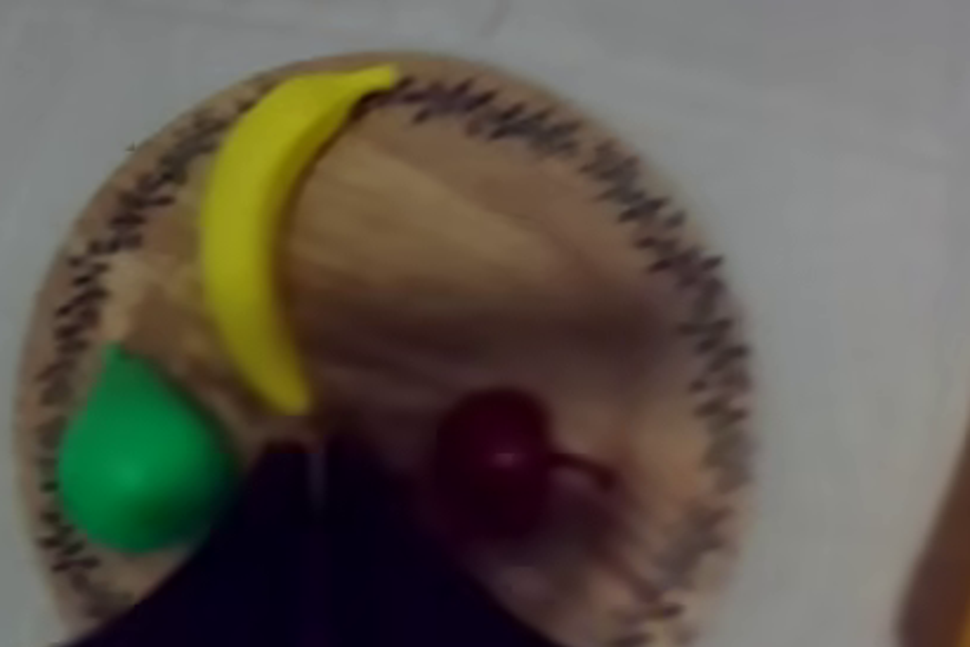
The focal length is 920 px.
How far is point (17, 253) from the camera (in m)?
0.419
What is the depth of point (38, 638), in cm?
37.3
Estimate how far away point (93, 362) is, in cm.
38.9
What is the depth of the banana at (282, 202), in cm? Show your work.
Physical size ≈ 12.6 cm
Opposite edges: (238, 370), (317, 73)
Size in pixels = √((317 − 238)² + (370 − 73)²) = 307 px
Depth = focal length × physical size / size in pixels = 920 × 12.6 / 307 = 37.8 cm
